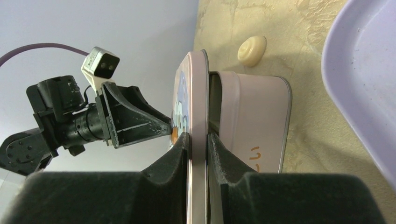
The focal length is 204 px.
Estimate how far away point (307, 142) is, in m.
0.140
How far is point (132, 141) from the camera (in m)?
0.306
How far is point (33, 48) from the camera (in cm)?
43.7
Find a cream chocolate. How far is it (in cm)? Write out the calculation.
Location: (252, 50)
Endpoints: (244, 65), (258, 36)
Apparent span = √((258 - 244)² + (65 - 36)²) = 32 px
Actual span ≈ 3.2 cm
Distance = focal length × actual span / apparent span = 204 × 3.2 / 32 = 20.4 cm
